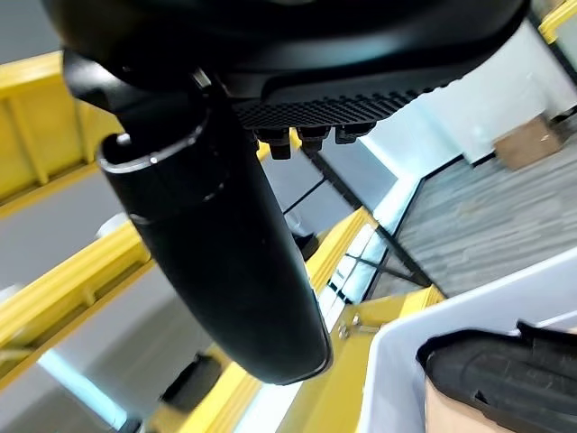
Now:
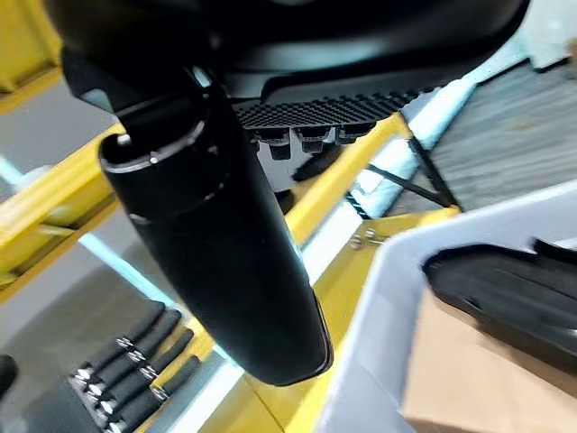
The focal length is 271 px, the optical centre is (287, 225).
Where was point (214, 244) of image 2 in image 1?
on the gripper
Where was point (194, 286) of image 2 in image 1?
on the gripper
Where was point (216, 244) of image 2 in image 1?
on the gripper
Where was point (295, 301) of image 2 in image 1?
on the gripper
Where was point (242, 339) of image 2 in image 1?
on the gripper
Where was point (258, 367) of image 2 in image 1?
on the gripper
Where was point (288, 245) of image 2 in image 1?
on the gripper
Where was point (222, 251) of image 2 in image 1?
on the gripper
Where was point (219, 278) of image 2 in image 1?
on the gripper
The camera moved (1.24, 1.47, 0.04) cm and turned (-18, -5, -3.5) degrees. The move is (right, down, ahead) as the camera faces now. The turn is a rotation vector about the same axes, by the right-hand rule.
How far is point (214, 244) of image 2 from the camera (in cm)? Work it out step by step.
Same point in image 1: it moves with the camera, so can't triangulate
Depth by eye ≈ 6.3 cm
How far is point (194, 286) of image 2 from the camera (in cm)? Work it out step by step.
Same point in image 1: it moves with the camera, so can't triangulate
Depth by eye ≈ 6.9 cm
